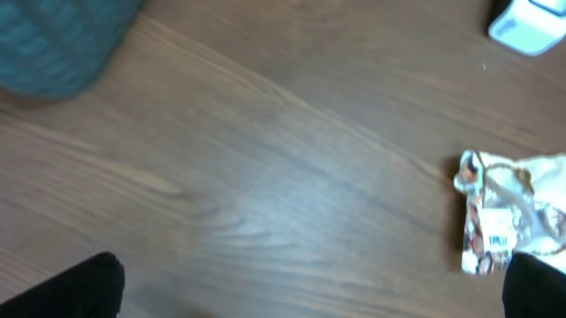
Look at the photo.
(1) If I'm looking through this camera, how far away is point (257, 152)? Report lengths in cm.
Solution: approx. 42.4 centimetres
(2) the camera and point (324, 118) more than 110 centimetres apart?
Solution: no
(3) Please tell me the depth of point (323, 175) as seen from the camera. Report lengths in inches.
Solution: approx. 17.0 inches
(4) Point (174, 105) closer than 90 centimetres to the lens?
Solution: yes
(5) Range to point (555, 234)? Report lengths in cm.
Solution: approx. 43.3 centimetres
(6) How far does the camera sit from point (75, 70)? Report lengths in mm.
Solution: approx. 338 millimetres
